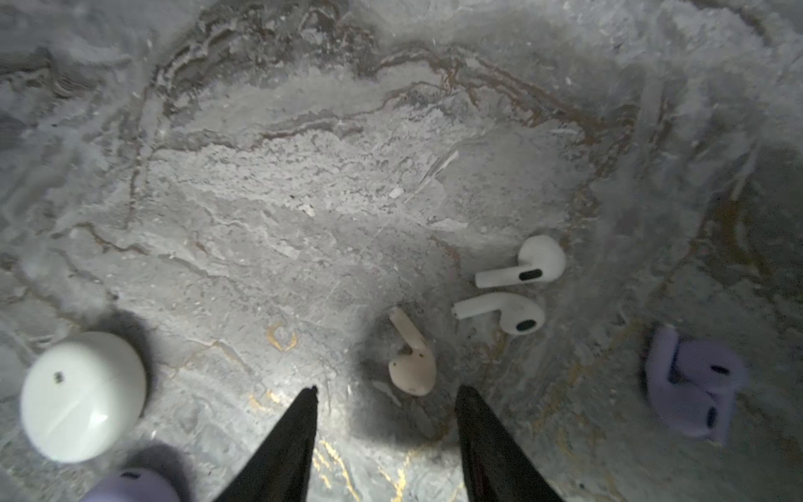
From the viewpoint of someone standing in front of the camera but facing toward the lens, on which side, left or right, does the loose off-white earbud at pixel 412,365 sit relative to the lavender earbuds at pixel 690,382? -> right
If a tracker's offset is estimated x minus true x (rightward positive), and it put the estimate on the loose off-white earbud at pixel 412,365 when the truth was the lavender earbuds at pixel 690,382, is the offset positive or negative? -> negative
